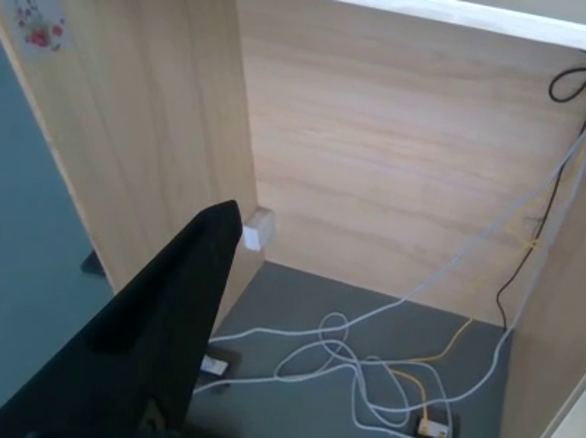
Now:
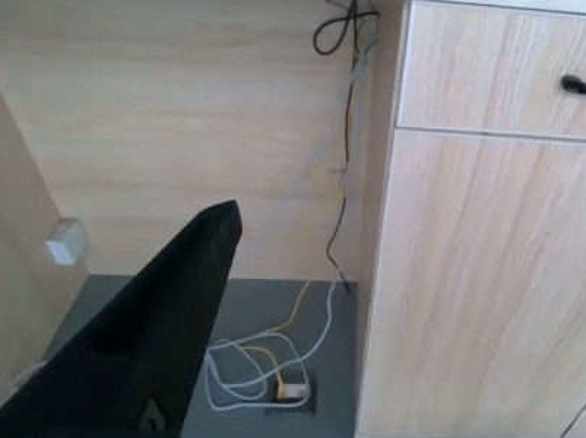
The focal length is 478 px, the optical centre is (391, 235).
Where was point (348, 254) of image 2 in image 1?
[517, 303]
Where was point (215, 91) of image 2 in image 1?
[436, 119]
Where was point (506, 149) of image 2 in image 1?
out of view
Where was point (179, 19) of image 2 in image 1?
[424, 46]
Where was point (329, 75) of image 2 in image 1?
[555, 123]
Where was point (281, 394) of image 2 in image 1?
[422, 430]
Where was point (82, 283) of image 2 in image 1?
[258, 269]
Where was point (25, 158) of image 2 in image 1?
[247, 150]
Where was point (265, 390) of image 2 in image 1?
[406, 421]
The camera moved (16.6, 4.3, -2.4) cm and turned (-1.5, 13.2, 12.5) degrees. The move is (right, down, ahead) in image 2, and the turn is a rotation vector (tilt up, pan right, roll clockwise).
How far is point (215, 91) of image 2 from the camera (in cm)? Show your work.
Match in image 1: (436, 119)
Lens distortion: small
Without the rotation = (436, 119) rotated by (1.5, -13.2, -12.5) degrees = (298, 109)
Shift in x = 298 - 215 = 83 px
Pixels from centre = 298 - 391 = -93 px
Depth = (focal length * move right - pixels from centre * move ahead) / shift = (478 * 16.6 - (-93) * (-2.4)) / 83 = (7934.8 - 223.2) / 83 = 7711.6 / 83 = 92.9 cm
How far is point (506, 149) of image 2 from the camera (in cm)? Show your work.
Match in image 1: out of view, so can't triangulate
Depth: about 52.1 cm
